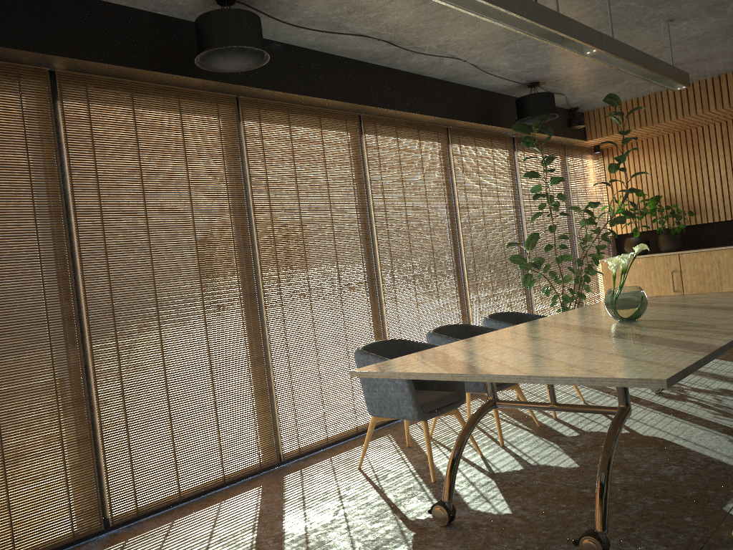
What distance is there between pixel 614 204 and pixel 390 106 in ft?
18.6

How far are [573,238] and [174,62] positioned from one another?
6.68 m

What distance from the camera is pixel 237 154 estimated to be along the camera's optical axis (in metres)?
5.17

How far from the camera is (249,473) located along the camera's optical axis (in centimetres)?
499

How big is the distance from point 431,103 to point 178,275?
3438 millimetres

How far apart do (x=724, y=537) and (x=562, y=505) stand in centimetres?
87

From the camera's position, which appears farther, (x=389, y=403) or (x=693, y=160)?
(x=693, y=160)

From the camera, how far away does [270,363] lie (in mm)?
5239

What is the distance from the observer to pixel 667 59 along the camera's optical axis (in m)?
7.17

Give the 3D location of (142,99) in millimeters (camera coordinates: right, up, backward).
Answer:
(-1624, 1276, -4609)

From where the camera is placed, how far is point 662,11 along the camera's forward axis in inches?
223

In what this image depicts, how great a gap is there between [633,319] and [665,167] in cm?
626

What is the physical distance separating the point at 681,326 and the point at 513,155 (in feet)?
15.7

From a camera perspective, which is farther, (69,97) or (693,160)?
(693,160)

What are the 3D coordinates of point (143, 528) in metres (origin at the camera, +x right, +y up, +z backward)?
(-1.47, -1.67, -4.19)

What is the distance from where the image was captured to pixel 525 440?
513 cm

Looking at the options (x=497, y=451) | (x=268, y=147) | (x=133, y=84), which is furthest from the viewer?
(x=268, y=147)

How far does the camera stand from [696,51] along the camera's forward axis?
275 inches

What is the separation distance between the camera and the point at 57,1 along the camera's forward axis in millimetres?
3986

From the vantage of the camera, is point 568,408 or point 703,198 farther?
point 703,198

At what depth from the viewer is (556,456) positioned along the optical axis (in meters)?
4.64

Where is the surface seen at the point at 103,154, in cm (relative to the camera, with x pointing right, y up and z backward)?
(-181, 83, -436)

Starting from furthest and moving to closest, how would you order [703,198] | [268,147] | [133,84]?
[703,198] → [268,147] → [133,84]
